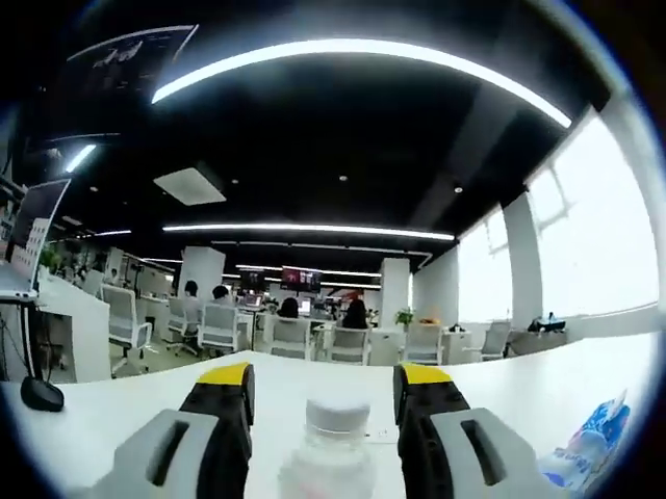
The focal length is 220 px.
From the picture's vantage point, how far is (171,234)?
168.85 inches

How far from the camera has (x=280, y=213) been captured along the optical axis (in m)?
4.014

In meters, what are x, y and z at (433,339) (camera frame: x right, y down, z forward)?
(1.342, 0.980, 2.488)

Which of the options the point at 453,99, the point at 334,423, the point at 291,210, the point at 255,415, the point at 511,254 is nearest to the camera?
the point at 334,423

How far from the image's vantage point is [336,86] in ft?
5.218

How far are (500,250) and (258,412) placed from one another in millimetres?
3631

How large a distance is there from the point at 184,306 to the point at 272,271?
90.06 inches

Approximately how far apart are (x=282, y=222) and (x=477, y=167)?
11.611 ft

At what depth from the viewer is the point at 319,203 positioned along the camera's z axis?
143.27 inches

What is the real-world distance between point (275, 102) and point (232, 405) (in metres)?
2.460

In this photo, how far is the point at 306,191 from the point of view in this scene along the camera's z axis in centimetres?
336.2

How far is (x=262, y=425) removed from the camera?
30.3 centimetres

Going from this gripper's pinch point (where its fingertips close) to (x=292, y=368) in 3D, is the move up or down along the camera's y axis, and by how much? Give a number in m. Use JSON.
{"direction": "down", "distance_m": 0.334}

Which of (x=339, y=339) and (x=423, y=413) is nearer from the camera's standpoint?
(x=423, y=413)

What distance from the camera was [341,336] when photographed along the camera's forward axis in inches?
99.91

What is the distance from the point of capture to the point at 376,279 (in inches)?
186.91

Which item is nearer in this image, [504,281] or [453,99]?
[453,99]

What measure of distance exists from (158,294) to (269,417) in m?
5.247

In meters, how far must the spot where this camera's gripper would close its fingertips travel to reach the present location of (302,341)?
2.504

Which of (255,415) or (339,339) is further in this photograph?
(339,339)

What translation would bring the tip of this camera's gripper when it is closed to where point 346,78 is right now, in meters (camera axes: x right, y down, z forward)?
(0.161, -1.738, 1.363)

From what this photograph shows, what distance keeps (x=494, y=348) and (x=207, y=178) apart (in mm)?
4364

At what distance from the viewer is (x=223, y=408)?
6.3cm

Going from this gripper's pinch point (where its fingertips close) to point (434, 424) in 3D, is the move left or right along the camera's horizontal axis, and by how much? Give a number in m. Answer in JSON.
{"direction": "right", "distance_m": 0.037}

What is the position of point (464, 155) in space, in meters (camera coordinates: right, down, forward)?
(1.698, -1.346, 2.131)

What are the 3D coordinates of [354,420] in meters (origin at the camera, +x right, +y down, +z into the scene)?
(0.013, 0.083, 0.094)

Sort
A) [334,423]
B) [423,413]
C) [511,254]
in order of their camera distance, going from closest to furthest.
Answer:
[423,413]
[334,423]
[511,254]
